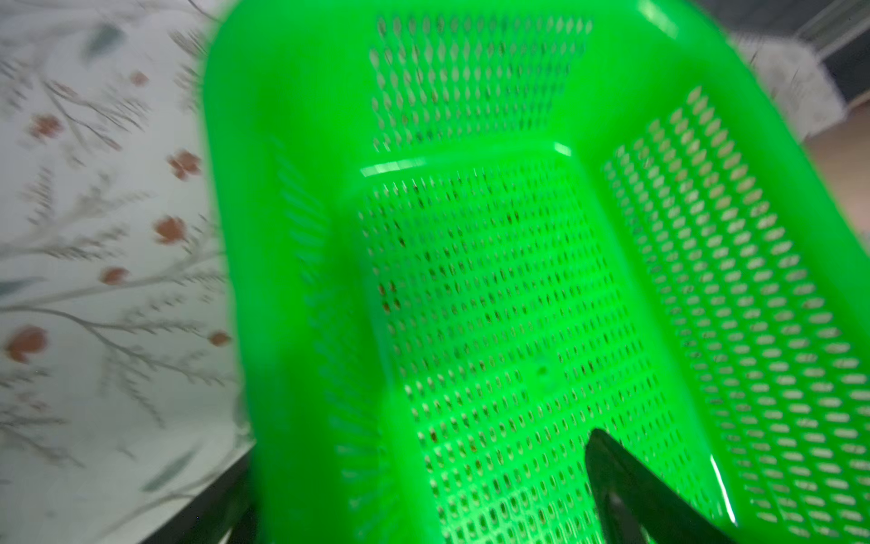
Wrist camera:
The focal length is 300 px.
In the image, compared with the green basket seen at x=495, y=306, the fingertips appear lower.
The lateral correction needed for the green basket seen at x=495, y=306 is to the right.
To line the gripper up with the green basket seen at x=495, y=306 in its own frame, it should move 1.6 inches right and 0.8 inches down.
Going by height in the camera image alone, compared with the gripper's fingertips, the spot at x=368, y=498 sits lower.
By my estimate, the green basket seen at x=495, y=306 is 7.8 inches from the camera.
